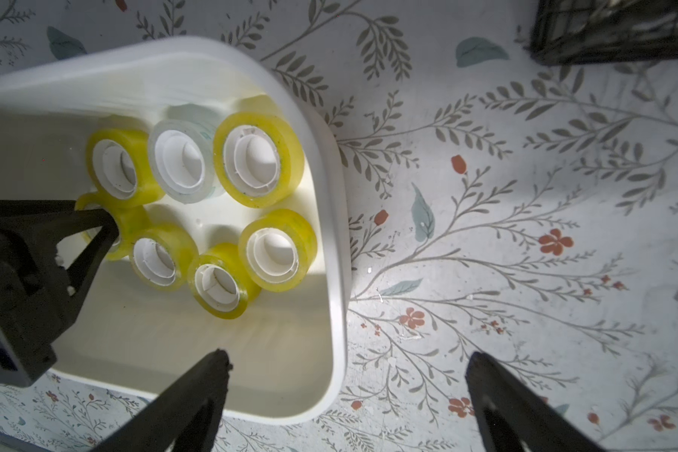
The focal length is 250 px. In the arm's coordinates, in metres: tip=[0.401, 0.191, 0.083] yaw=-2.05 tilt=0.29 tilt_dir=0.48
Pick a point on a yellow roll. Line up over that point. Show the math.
Yellow roll: at (284, 266)
Going straight down, the gripper lands at: (381, 270)
Error right in the image: about -0.063 m
Error up in the image: about 0.000 m
Image right, in the arm's axes = (cos(yaw), sin(yaw)) = (cos(-2.05), sin(-2.05)) = (-0.461, -0.887)
Image up, in the arm's axes = (-sin(yaw), cos(yaw)) = (0.887, -0.461)
Move = error right * image right + error up * image up = -0.063 * (-0.461, -0.887) + 0.000 * (0.887, -0.461) = (0.029, 0.056) m
New position = tip + move = (0.401, 0.191) + (0.029, 0.056) = (0.430, 0.247) m
Length of the move = sqrt(0.029^2 + 0.056^2) = 0.063 m
Lined up before the move (within 0.02 m)? 0.063 >= 0.02, so no
